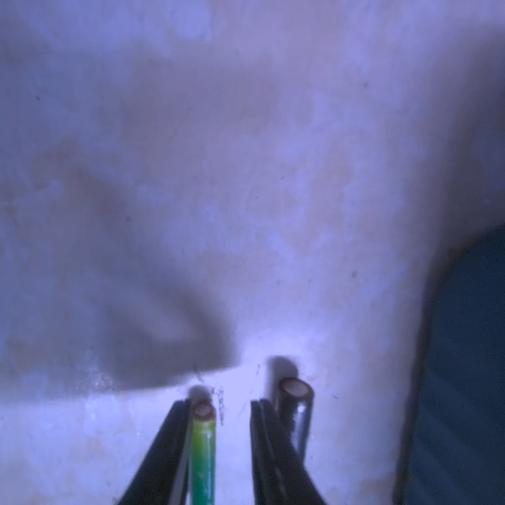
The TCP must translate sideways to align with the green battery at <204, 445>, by 0.3 inches to the left.
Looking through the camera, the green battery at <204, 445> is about 4.1 inches away.
